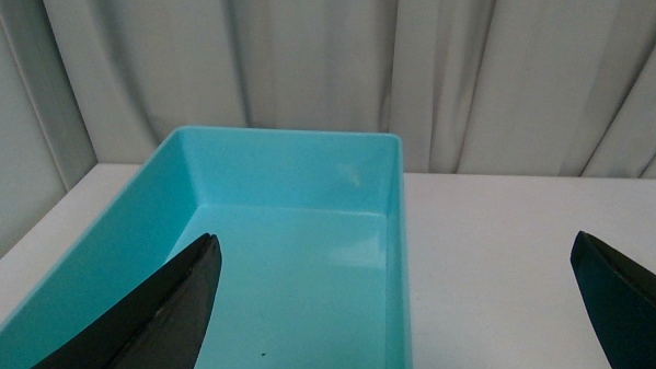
| distance from fingertips to the turquoise rectangular bin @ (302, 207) | 0.41 metres. |
